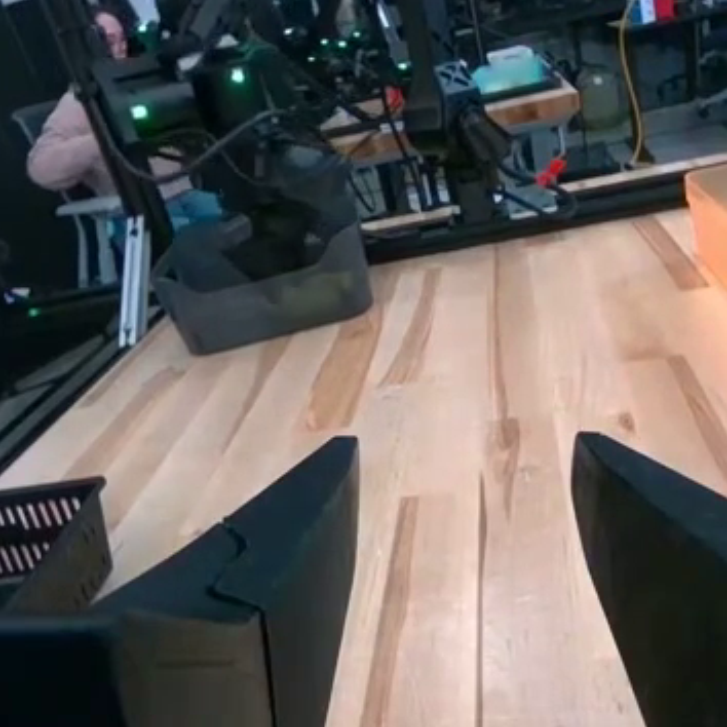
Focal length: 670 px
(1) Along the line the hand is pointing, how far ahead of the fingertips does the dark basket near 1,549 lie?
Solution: 212 millimeters more.
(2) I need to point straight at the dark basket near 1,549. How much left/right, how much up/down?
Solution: Just 241 millimeters to the left and 170 millimeters down.
